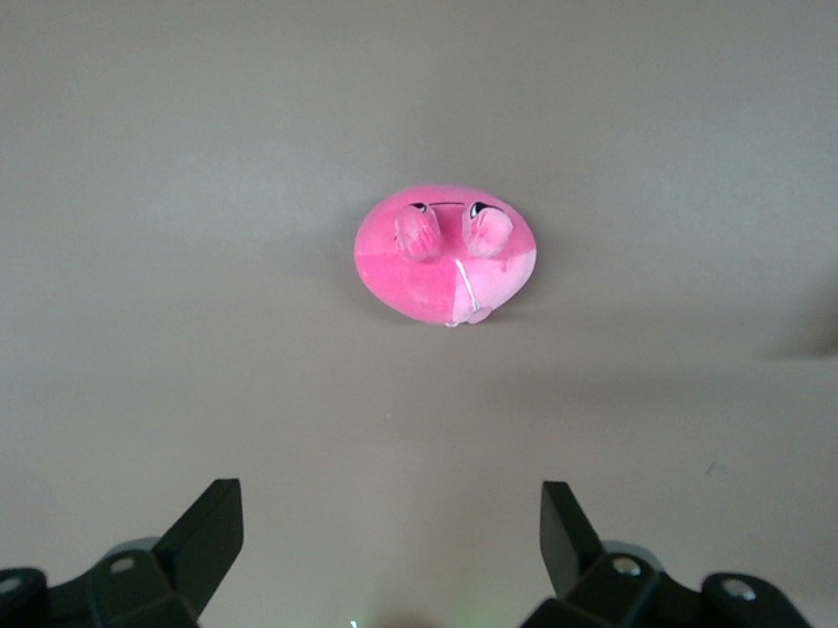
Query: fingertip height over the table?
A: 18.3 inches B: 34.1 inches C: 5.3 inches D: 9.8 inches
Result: A
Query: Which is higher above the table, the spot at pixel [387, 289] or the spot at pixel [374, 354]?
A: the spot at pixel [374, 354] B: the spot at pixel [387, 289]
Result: B
